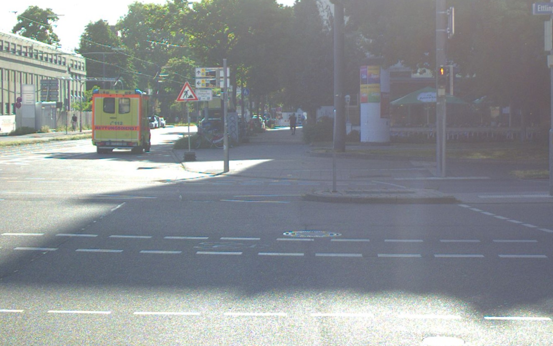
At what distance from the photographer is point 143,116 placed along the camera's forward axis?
6131 centimetres

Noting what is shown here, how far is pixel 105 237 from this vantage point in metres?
18.4

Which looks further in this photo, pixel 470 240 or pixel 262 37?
pixel 262 37

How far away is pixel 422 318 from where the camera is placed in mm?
11583

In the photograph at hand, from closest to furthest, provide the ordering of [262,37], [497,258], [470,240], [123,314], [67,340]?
[67,340] → [123,314] → [497,258] → [470,240] → [262,37]

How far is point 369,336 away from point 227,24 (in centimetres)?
6773

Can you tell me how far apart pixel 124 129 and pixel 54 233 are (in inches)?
1694

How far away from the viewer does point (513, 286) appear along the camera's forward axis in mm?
13705

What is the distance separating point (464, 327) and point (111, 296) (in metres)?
3.29

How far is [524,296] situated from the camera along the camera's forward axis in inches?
512

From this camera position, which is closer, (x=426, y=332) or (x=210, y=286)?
(x=426, y=332)

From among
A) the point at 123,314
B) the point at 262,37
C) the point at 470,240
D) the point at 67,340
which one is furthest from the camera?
the point at 262,37

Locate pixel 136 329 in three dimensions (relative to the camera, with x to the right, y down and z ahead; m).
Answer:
(-1.03, 1.15, 10.68)

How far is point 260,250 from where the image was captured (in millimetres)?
16889

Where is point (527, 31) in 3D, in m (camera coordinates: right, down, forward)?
(7.80, -4.36, 44.17)

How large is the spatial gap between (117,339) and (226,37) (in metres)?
66.7

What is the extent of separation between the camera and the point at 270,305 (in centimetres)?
1212

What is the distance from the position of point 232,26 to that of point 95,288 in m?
65.5

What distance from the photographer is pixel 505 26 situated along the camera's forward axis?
4388 centimetres

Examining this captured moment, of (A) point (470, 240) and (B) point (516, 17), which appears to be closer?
(A) point (470, 240)

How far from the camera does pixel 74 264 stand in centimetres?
1512

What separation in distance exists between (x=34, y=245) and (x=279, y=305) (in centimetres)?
577

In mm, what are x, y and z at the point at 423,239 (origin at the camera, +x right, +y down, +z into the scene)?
(1897, 857, 18478)
